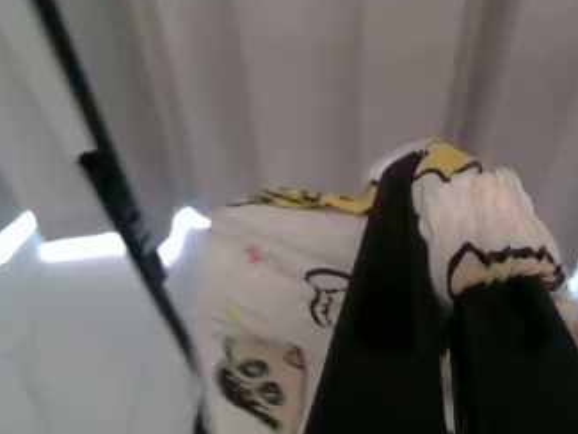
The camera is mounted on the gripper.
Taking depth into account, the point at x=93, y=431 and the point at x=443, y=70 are 0.99 metres apart.
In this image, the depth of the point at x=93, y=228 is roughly 1.45 metres.
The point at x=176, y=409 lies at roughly 1.26 metres from the camera.
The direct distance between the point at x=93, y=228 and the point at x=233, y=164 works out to 0.41 metres.
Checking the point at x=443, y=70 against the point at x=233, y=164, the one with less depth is the point at x=443, y=70.
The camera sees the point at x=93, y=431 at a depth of 1.25 metres.
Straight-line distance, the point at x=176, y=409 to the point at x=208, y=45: 0.74 metres.
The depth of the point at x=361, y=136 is 1.12 metres.
